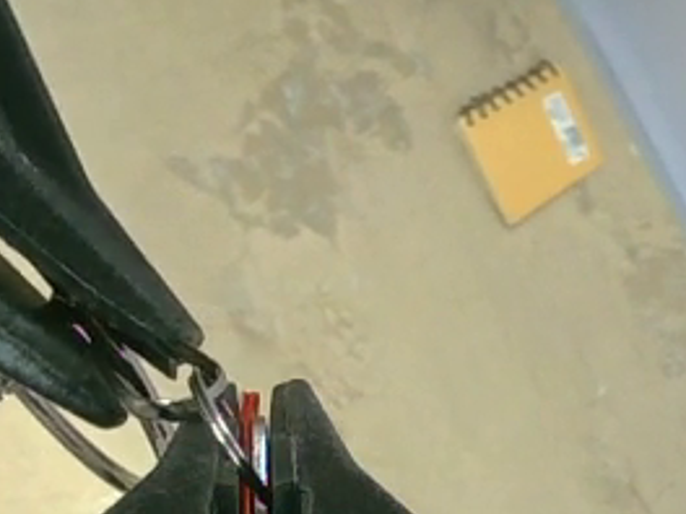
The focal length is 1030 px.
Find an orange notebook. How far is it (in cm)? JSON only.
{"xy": [528, 133], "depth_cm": 70.0}
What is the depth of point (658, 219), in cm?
75.8
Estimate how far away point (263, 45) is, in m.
0.629
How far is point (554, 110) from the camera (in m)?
0.712
